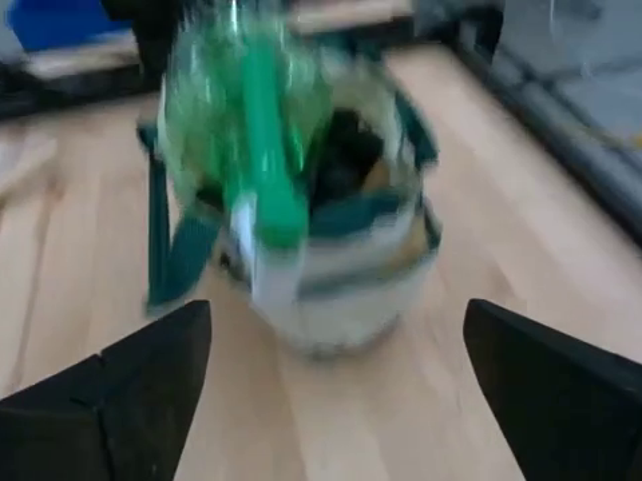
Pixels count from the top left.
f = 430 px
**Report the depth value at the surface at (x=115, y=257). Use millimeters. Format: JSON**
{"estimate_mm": 368}

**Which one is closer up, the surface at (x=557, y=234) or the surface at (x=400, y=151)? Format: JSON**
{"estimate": "surface at (x=400, y=151)"}

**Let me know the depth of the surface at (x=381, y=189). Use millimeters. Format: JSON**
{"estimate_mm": 221}

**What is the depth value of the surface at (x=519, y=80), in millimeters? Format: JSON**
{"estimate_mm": 2122}

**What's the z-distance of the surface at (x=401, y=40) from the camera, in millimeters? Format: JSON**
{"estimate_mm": 578}

